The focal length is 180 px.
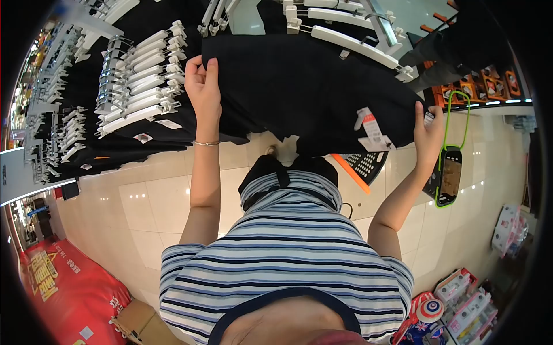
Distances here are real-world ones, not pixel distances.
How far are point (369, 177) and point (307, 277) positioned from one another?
827mm

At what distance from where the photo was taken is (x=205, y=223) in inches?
12.44

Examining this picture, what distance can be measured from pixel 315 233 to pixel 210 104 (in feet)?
0.803

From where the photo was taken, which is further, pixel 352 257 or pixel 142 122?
pixel 142 122

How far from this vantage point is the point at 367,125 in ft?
1.155

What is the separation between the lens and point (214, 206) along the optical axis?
1.195 feet

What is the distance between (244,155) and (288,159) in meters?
0.381

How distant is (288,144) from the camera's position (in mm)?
1453

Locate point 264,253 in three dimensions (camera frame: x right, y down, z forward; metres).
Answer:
(-0.010, 0.107, 0.218)

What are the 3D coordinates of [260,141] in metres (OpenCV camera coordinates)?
(-0.095, -0.258, 1.439)

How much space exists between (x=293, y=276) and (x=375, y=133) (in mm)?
331

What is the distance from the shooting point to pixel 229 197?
1.561 m

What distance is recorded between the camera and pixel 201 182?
0.325 meters

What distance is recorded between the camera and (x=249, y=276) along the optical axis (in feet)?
0.618

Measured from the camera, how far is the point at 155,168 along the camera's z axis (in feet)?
5.215

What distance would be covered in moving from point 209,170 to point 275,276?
0.223 meters

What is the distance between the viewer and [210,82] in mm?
230

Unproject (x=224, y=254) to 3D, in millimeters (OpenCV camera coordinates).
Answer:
(-64, 110, 215)

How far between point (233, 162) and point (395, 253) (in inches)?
55.19
